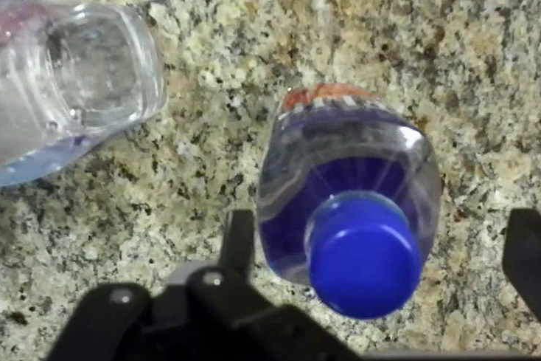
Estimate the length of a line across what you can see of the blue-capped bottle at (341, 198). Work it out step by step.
Physical size ≈ 6.2 cm
Edges: (260, 176), (436, 225)
Size in pixels = √((436 - 260)² + (225 - 176)²) = 183 px
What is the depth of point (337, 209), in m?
0.150
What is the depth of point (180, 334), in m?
0.114
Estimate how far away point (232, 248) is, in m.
0.140
